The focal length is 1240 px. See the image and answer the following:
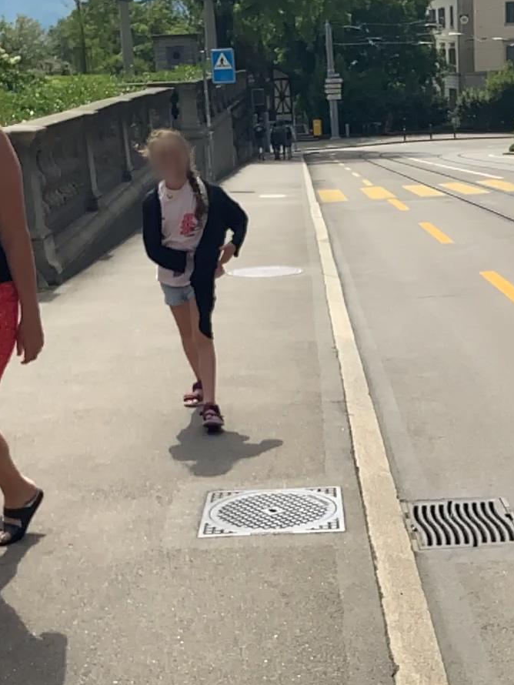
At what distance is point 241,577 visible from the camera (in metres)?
3.81

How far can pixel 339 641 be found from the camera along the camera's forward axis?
3.31 metres

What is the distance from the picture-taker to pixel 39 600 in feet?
12.2

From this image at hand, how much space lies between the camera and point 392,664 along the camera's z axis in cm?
312

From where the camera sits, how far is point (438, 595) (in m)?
3.86
